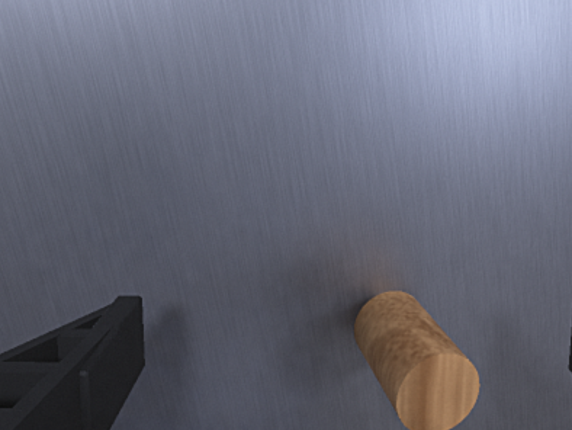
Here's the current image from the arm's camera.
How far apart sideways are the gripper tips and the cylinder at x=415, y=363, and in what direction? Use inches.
0.7in to the right.

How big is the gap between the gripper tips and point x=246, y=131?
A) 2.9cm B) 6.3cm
B)

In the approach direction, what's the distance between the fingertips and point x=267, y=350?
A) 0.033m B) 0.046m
B)

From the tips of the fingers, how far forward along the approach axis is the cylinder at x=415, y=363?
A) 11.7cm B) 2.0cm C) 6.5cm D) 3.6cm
B)

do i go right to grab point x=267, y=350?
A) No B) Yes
A)

